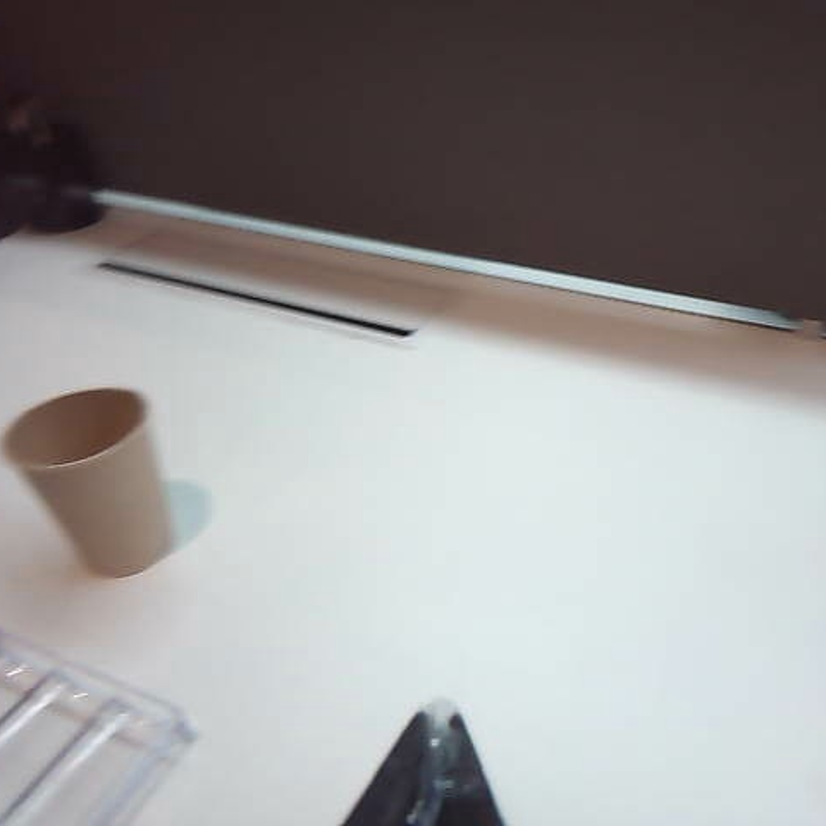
The side offset from the fingertips to the tan paper cup works out to 8.6 inches left.
From the viewpoint of this photo, the tan paper cup is 17.1 inches away.
